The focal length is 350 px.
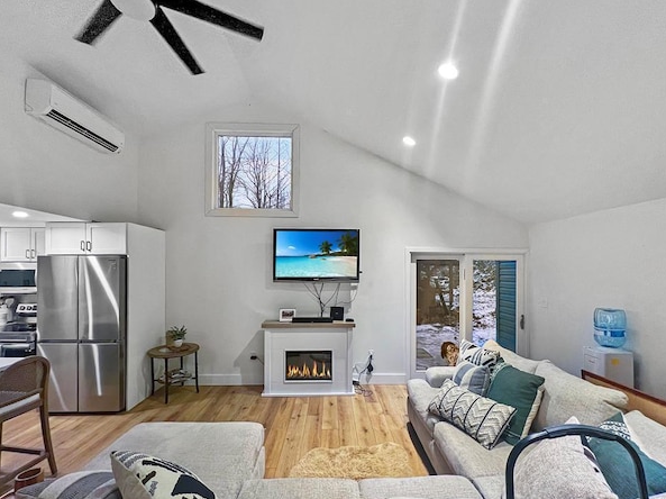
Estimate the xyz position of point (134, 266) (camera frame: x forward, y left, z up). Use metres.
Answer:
(3.95, 2.21, -0.19)

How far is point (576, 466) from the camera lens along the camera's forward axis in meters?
1.32

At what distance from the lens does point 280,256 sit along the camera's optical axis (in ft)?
14.8

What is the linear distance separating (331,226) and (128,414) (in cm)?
311

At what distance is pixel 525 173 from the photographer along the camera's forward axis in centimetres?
331

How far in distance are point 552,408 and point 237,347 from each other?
363cm

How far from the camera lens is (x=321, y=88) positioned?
3.57m

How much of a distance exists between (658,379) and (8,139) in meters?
5.51

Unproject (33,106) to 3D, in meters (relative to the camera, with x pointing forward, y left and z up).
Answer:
(2.92, 2.46, 1.17)

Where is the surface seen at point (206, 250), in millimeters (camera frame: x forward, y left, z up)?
(4678, 1682, -8)

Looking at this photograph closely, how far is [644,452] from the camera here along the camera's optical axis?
1.48 metres

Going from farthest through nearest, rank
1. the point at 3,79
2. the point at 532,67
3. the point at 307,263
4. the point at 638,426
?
1. the point at 307,263
2. the point at 3,79
3. the point at 532,67
4. the point at 638,426

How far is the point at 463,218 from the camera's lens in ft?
15.6

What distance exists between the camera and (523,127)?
262cm

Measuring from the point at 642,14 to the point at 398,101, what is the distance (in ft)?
5.91

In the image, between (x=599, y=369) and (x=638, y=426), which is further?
(x=599, y=369)

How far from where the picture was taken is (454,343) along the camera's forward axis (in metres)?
4.74

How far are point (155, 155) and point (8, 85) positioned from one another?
1902 millimetres

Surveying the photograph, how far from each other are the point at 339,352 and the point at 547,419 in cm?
253

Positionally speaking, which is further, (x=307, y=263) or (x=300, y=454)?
(x=307, y=263)

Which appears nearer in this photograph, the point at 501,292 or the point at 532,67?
the point at 532,67

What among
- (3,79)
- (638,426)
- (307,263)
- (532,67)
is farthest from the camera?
(307,263)

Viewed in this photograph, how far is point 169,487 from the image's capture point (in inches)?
42.7
